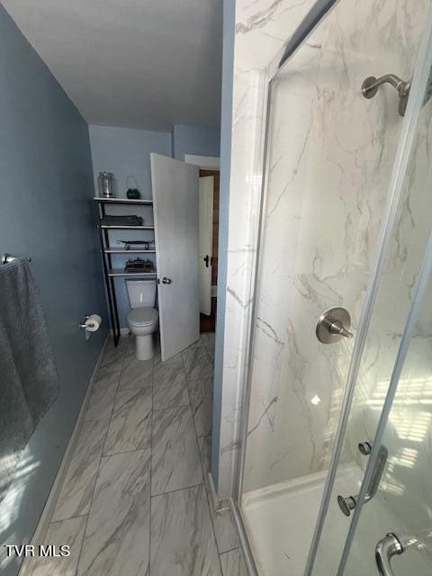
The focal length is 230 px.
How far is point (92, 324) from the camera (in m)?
1.650
